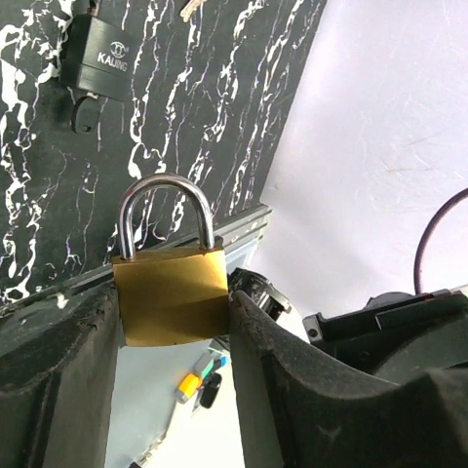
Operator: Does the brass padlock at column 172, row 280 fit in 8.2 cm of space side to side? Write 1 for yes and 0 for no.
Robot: 1
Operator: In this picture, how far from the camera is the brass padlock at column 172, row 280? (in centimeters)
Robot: 13.5 cm
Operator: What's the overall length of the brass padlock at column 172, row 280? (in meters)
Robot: 0.057 m
